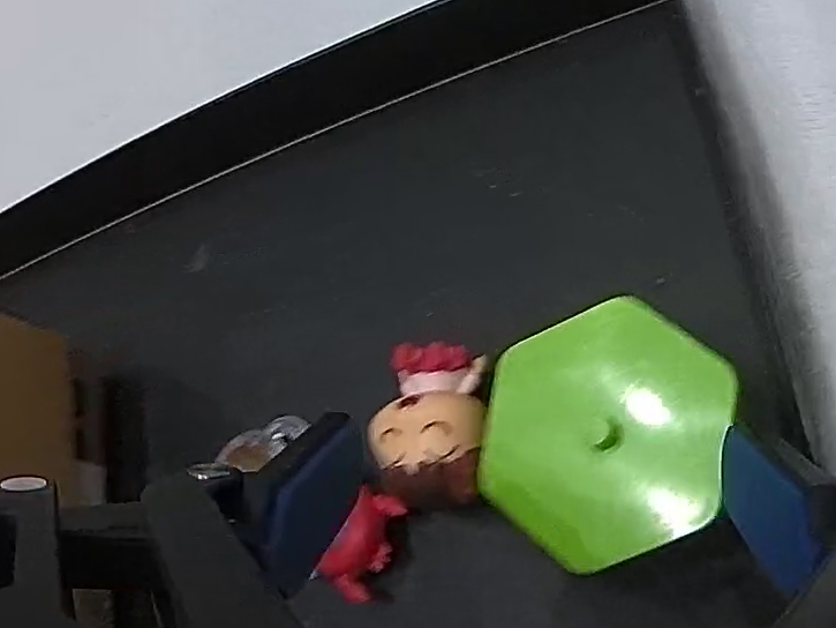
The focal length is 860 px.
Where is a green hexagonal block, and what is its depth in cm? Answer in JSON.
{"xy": [607, 409], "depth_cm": 17.5}
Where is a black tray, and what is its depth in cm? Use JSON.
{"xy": [504, 158], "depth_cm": 26.4}
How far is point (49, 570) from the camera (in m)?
0.07
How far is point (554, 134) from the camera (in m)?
0.26
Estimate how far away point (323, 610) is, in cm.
23.1
